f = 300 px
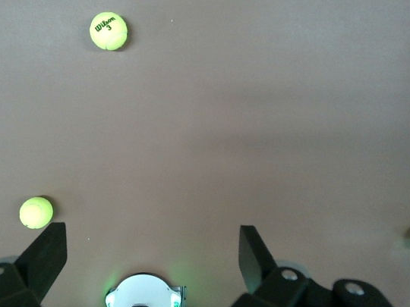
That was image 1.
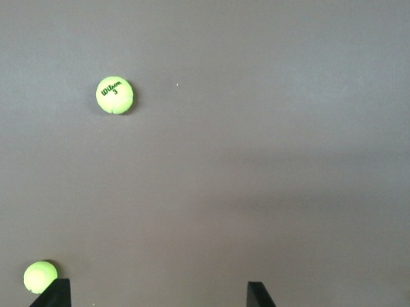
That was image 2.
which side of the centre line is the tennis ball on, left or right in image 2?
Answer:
left
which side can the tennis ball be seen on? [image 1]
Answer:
left
